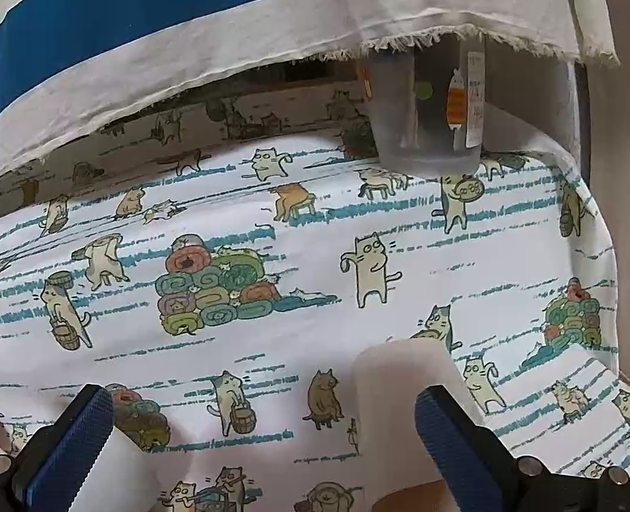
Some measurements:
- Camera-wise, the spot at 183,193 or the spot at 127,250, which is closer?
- the spot at 127,250
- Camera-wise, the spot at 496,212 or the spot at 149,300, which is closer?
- the spot at 149,300
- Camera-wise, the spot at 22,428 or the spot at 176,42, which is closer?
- the spot at 176,42
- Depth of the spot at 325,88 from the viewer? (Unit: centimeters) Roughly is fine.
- ~34 centimetres
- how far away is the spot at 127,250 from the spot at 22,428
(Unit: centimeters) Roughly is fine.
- ~22 centimetres
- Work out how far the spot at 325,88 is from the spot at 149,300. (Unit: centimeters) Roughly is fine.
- ~26 centimetres
